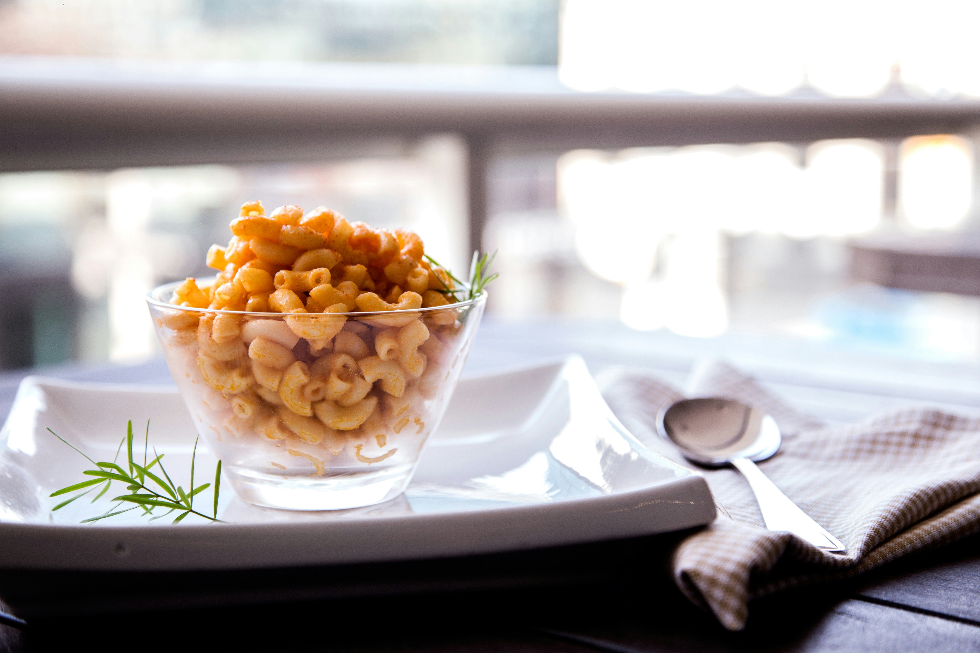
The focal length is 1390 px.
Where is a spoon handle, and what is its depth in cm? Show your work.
Position in the image: (784, 510)
Opposite edges: (731, 461), (843, 552)
Apparent size = √((843 - 731)² + (552 - 461)²) = 144 px
Real size ≈ 4.6 cm
Distance = focal length · real size / apparent size = 1390 · 4.6 / 144 = 44.4 cm
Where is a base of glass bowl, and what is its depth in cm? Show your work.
Position in the image: (321, 488)
Opposite edges: (234, 488), (407, 485)
Apparent size = √((407 - 234)² + (488 - 485)²) = 173 px
Real size ≈ 5.7 cm
Distance = focal length · real size / apparent size = 1390 · 5.7 / 173 = 45.8 cm
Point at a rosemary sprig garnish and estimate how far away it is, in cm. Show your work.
Position in the image: (140, 483)
Opposite edges: (52, 492), (217, 494)
Apparent size = √((217 - 52)² + (494 - 492)²) = 165 px
Real size ≈ 5.1 cm
Distance = focal length · real size / apparent size = 1390 · 5.1 / 165 = 43.0 cm
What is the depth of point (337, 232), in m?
0.452
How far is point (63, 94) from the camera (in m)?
0.668
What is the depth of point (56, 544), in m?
0.380
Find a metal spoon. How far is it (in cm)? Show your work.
Position in the image: (739, 449)
Opposite edges: (680, 400), (843, 551)
Apparent size = √((843 - 680)² + (551 - 400)²) = 222 px
Real size ≈ 8.4 cm
Distance = focal length · real size / apparent size = 1390 · 8.4 / 222 = 52.6 cm
